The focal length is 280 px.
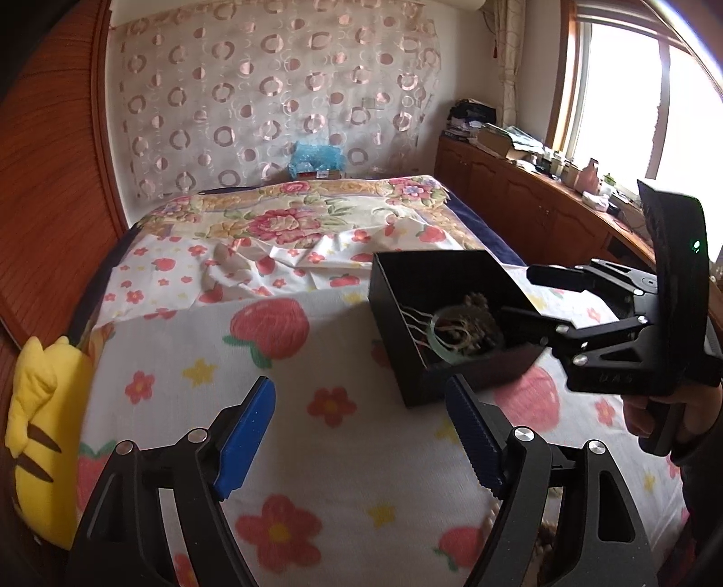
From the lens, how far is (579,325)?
284 mm

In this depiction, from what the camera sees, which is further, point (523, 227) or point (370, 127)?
point (370, 127)

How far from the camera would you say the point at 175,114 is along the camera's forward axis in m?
1.174

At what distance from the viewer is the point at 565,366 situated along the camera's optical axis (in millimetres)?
115

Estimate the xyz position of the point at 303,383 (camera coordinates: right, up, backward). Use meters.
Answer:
(-0.046, -0.060, -0.212)

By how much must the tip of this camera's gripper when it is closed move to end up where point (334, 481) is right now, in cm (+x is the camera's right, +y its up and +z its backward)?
(-1.7, -8.0, -2.7)

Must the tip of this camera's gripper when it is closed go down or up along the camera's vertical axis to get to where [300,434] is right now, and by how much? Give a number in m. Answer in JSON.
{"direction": "down", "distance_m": 0.056}

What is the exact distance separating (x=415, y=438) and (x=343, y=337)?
0.109 m

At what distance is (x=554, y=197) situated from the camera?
1.098m

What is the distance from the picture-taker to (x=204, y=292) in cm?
65.4

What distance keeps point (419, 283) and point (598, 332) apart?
7.08 inches

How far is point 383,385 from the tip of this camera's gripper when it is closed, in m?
0.092

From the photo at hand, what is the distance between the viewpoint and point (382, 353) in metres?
0.239

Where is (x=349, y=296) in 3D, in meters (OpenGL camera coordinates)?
(-0.012, 0.011, -0.287)

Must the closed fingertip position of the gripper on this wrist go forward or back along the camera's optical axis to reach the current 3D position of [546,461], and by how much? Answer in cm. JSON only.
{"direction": "back", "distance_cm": 7.5}

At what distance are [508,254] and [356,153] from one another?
54.69 inches

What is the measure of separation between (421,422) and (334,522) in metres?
0.098

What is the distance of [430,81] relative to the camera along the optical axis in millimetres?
1497

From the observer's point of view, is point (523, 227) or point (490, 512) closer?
point (490, 512)

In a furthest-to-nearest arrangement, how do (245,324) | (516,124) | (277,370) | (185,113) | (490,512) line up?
(516,124), (185,113), (245,324), (277,370), (490,512)

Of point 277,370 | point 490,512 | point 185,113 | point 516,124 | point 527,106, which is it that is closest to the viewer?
point 490,512

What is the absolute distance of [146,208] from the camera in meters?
1.511

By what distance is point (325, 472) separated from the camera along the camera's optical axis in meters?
0.162

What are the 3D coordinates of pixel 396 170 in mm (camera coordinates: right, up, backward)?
(269, 1059, -1958)

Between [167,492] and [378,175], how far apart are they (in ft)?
7.089

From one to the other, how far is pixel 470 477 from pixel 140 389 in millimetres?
280

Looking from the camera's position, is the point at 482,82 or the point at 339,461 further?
the point at 482,82
